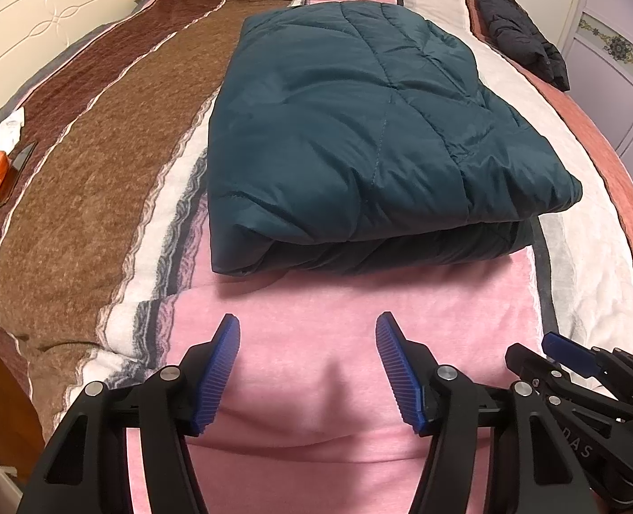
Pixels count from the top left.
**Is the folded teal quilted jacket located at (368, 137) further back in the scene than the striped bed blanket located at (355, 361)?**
No.

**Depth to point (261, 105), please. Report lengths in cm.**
Around 15.2 centimetres.

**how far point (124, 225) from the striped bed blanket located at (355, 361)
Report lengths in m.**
About 0.244 metres apart.

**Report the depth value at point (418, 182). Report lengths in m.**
Looks like 0.128 metres.

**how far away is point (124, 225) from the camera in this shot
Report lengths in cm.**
I'd estimate 22.2 centimetres.

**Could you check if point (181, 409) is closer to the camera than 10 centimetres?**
Yes.

